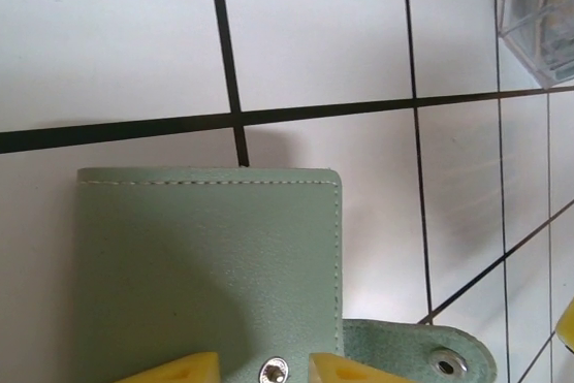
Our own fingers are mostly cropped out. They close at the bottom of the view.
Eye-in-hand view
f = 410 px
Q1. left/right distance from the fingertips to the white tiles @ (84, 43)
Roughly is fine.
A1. Left by 39 mm.

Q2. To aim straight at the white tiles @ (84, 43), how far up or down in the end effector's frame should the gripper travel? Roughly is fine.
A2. Up by 68 mm.

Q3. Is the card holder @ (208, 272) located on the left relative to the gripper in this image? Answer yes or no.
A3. Yes.

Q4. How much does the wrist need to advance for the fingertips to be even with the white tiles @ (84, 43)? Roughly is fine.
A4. 26 mm.

